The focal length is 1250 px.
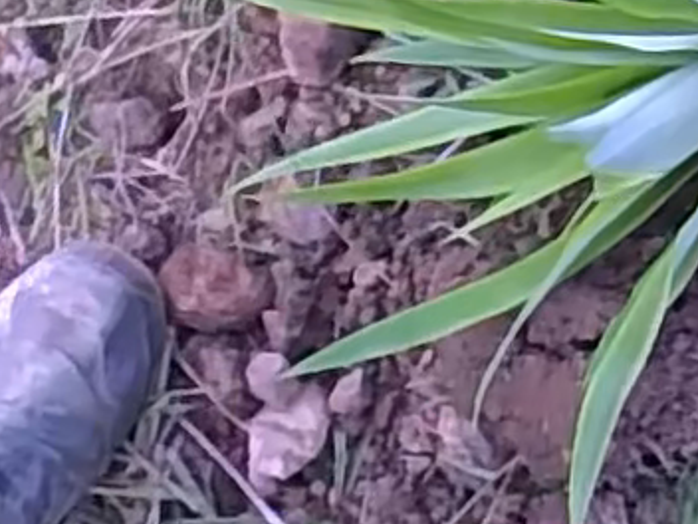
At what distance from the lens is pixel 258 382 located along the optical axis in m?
0.71

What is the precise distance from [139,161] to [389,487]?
0.840ft

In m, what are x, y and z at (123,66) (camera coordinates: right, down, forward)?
(-0.142, -0.124, 0.798)

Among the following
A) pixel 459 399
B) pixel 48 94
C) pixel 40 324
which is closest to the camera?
pixel 459 399

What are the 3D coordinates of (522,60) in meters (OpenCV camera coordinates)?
(0.086, -0.100, 0.613)

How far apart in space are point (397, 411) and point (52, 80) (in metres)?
0.31

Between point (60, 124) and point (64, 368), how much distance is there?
0.18 metres

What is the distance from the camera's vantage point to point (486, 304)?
1.846ft

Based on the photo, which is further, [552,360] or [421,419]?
[421,419]

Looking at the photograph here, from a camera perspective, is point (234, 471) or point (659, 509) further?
point (234, 471)

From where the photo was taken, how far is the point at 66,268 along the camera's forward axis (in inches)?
27.76

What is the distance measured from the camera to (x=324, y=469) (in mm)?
704

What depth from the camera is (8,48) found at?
2.793 ft

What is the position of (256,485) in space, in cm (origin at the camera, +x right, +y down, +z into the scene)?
(-5.0, 12.2, 70.2)

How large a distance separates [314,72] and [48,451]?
26.0 centimetres

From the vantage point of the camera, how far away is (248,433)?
2.338 ft

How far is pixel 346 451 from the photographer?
2.304 ft

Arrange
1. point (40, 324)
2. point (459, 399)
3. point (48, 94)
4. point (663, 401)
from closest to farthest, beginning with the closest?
point (663, 401)
point (459, 399)
point (40, 324)
point (48, 94)

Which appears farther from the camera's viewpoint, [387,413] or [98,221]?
[98,221]

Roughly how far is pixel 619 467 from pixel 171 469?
26.2 centimetres

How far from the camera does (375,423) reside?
0.70m

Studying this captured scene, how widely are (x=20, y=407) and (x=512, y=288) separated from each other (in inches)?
11.52

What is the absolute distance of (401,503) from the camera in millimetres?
688
